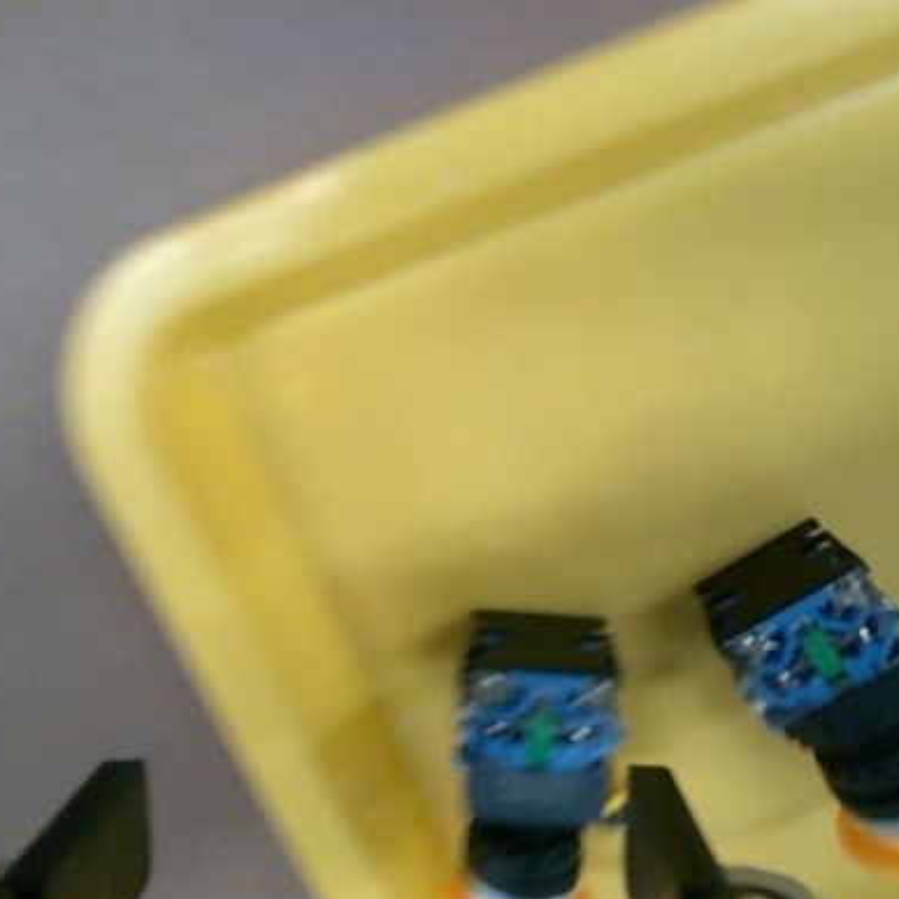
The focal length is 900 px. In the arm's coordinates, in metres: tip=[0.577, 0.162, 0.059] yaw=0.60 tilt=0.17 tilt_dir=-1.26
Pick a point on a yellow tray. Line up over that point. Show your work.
Yellow tray: pixel (835, 249)
Where the gripper would land: (421, 645)
Error right in the image ≈ 0.089 m
Error up in the image ≈ 0.094 m
Image right, in the arm's axes = (cos(yaw), sin(yaw)) = (cos(0.60), sin(0.60)) = (0.825, 0.565)
Image up, in the arm's axes = (-sin(yaw), cos(yaw)) = (-0.565, 0.825)
Move = error right * image right + error up * image up = 0.089 * (0.825, 0.565) + 0.094 * (-0.565, 0.825) = (0.020, 0.128) m
Goal = tip + move = (0.577, 0.162) + (0.020, 0.128) = (0.597, 0.290) m
Length of the move = sqrt(0.020^2 + 0.128^2) = 0.130 m
Lined up before the move (within 0.02 m)? 0.130 >= 0.02, so no
